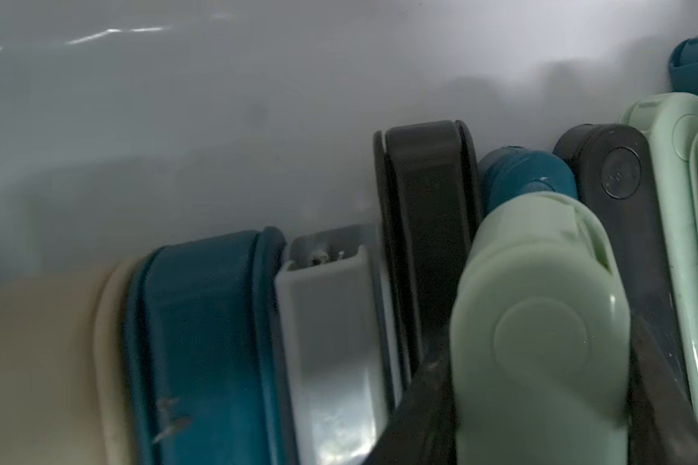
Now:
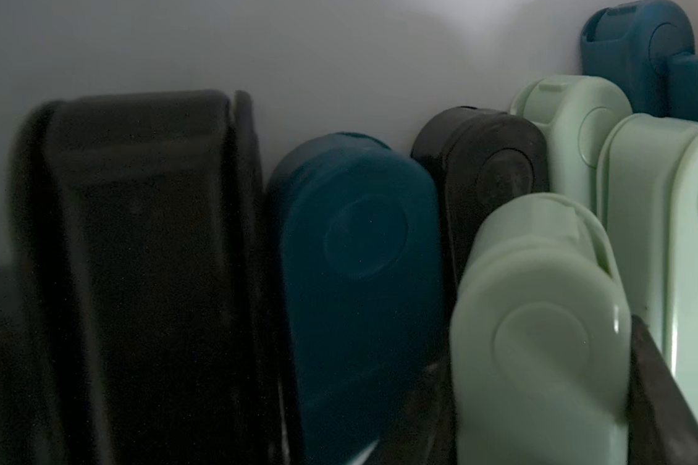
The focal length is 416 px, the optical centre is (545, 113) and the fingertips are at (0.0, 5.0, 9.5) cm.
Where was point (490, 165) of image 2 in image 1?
[609, 162]
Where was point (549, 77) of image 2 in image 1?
[647, 97]
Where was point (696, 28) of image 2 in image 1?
out of view
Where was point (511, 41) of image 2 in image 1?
[616, 73]
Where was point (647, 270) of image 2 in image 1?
out of view
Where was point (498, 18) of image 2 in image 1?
[604, 58]
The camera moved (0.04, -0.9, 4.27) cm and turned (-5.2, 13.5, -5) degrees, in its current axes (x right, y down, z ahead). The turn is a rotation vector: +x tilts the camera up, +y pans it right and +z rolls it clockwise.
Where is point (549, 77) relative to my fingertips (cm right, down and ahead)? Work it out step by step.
Same point in image 1: (647, 97)
Lens distortion: small
Corrected for the turn = (647, 97) rotated by (5.2, -13.5, 5) degrees = (550, 64)
Shift in y = 64 − 77 = -13 px
Pixels from centre = 64 − 113 = -49 px
Depth = (focal length × move down − pixels from centre × move ahead) ÷ shift = (416 × (-0.9) − (-49) × 4.27) ÷ (-13) = (-374.4 − (-209.23)) ÷ (-13) = -165.17 ÷ (-13) = 12.7 cm
Right of the camera = (x − centre x) × depth ÷ focal length = (549 − 545) × 12.7 ÷ 416 = 0.1 cm
Down from the camera = (y − centre y) × depth ÷ focal length = (77 − 113) × 12.7 ÷ 416 = -1.1 cm
Offset = (right, down, depth) − fingertips = (0.1, -1.1, 12.7) − (0.0, 5.0, 9.5) = (0.1, -6.1, 3.2) cm
Between the fingers? no
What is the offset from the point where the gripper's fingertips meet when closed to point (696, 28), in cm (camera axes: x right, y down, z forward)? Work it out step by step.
Same point in image 1: out of view, so can't triangulate
Depth by eye ≈ 14.6 cm
Right of the camera ≈ 5.3 cm
Down from the camera ≈ -2.8 cm
Offset = (right, down, depth) − fingertips = (5.3, -2.8, 14.6) − (0.0, 5.0, 9.5) = (5.3, -7.8, 5.1) cm
Between the fingers? no
